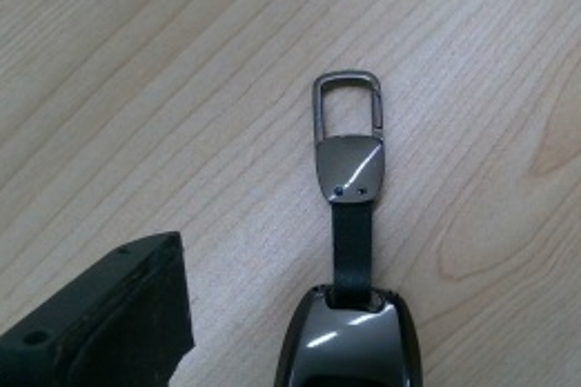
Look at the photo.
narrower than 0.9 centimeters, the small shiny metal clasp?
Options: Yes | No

No

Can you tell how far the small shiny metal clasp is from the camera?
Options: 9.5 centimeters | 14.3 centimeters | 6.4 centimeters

14.3 centimeters

